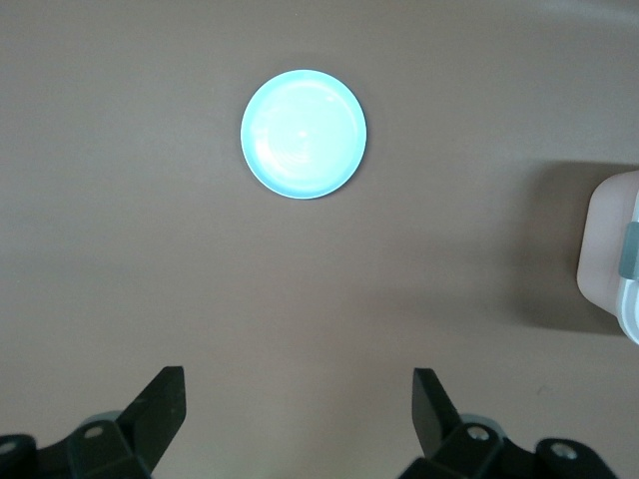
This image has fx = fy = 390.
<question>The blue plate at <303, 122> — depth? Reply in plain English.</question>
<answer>Measured from the camera, the blue plate at <303, 122> is 57.7cm away.</answer>
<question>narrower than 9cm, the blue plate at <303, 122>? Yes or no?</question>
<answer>no</answer>
